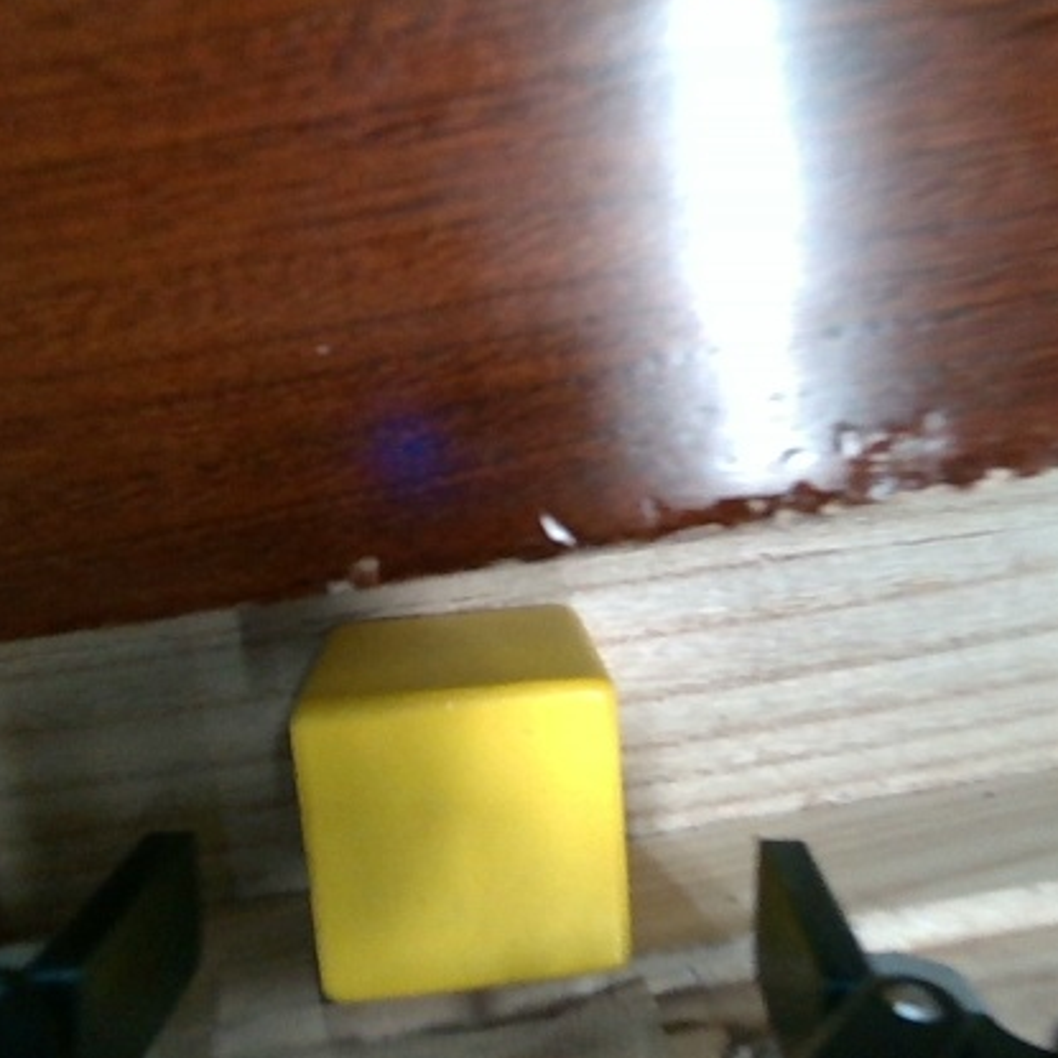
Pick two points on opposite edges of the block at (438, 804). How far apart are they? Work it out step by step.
Real span ≈ 4.9 cm
Endpoints: (302, 818), (624, 785)
Apparent span = √((624 − 302)² + (818 − 785)²) = 324 px
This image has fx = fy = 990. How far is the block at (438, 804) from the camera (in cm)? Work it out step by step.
Distance = focal length × real span / apparent span = 990 × 4.9 / 324 = 15.0 cm
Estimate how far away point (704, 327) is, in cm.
10.5
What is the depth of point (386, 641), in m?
0.178
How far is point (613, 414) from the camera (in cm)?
10.5
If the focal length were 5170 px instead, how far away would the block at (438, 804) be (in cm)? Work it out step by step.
Distance = focal length × real span / apparent span = 5170 × 4.9 / 324 = 78.2 cm
